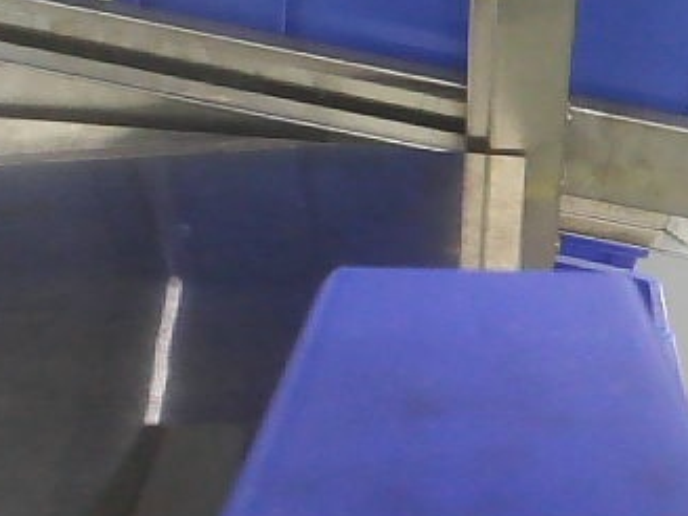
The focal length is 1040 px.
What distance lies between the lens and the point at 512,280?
117 millimetres

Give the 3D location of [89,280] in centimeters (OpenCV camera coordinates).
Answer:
(-12.6, 1.0, 53.9)

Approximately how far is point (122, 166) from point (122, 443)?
0.252 m

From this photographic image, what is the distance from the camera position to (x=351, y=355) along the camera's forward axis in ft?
0.335

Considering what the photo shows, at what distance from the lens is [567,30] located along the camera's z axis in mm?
593

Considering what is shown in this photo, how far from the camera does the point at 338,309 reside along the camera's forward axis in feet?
0.367

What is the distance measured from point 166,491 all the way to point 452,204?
1.661ft

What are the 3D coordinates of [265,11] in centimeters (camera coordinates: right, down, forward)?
(-5.4, -16.8, 70.9)

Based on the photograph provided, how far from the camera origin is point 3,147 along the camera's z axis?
67.1 centimetres

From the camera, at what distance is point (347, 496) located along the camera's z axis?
8.0cm

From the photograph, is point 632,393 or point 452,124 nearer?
point 632,393

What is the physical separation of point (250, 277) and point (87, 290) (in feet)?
0.258

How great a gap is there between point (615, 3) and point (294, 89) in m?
0.222

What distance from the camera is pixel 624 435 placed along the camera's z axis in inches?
3.35

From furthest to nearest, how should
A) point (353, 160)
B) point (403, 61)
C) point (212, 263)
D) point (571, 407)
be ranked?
1. point (403, 61)
2. point (353, 160)
3. point (212, 263)
4. point (571, 407)

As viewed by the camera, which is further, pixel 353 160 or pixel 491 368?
pixel 353 160

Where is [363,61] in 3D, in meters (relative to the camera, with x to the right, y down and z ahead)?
(0.013, -0.131, 0.689)

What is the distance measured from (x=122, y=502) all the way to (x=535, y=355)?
0.132 ft

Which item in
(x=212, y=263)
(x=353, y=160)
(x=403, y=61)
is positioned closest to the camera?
(x=212, y=263)

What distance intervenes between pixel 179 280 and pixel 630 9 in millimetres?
339

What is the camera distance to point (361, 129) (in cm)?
68.3

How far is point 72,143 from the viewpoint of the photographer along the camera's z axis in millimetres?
673

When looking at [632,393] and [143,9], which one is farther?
[143,9]
